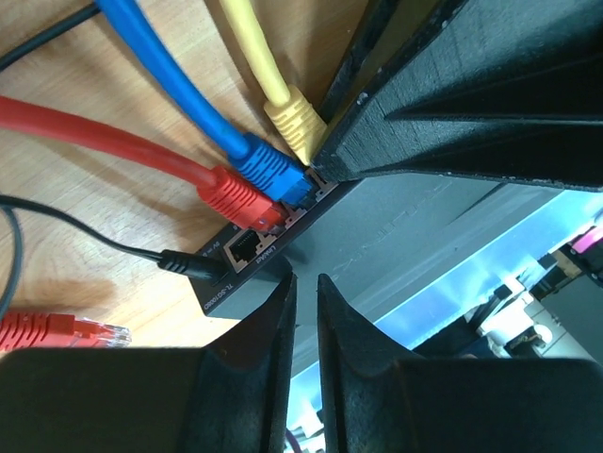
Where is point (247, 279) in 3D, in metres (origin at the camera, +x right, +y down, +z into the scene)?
(-0.022, 0.018, 0.132)

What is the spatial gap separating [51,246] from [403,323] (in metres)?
0.438

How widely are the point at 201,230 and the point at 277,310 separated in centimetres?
5.3

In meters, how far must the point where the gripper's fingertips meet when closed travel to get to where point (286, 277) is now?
0.014

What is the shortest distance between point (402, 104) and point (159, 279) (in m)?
0.115

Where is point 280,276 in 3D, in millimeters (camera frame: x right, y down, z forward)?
(-11, 18, 143)

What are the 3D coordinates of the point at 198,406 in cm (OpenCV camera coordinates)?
(-0.9, 1.5, 3.1)

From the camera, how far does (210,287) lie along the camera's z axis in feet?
0.449

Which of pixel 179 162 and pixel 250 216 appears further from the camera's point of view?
pixel 250 216

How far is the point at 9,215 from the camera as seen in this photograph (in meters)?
0.093

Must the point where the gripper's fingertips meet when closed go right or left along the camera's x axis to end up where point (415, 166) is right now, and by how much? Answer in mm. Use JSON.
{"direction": "right", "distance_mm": 31}

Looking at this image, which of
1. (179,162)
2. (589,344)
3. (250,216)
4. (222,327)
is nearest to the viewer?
(179,162)

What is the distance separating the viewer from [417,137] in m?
0.094

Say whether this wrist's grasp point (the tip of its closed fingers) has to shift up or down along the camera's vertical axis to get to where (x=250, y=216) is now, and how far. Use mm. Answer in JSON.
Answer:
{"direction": "up", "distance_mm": 25}

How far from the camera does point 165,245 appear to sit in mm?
134

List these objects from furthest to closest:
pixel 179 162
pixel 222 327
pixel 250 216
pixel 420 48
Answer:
pixel 222 327
pixel 250 216
pixel 179 162
pixel 420 48

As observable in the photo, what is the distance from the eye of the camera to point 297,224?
0.422ft

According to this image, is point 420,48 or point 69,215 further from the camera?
point 69,215

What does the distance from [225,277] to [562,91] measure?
0.112 m

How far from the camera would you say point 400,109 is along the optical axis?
0.280ft

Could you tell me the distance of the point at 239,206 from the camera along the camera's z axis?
116 mm

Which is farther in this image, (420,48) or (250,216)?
(250,216)

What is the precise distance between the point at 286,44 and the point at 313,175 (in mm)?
43

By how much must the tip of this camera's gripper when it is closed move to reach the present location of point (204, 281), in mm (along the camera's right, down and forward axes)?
(-37, -1, -13)

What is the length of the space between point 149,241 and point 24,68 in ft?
0.218

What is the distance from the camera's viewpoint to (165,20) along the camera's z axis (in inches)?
3.11

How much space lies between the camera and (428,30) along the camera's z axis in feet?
0.210
